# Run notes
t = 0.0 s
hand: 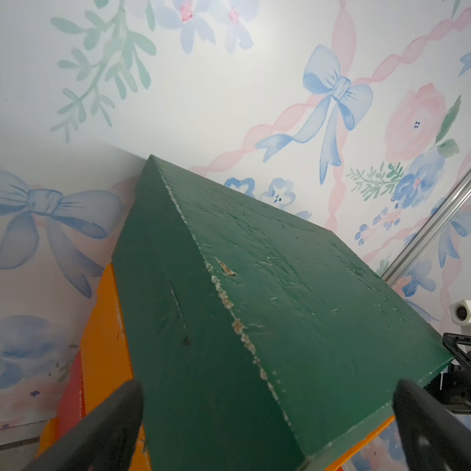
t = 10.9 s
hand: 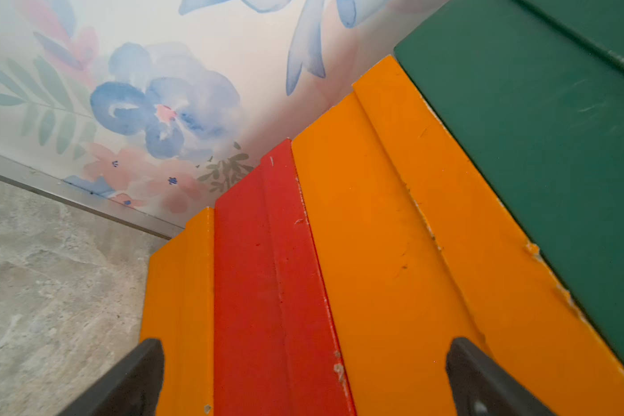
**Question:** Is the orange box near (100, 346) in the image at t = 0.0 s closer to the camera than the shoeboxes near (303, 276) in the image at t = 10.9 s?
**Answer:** no

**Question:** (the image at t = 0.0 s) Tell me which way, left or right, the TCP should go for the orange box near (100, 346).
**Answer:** left

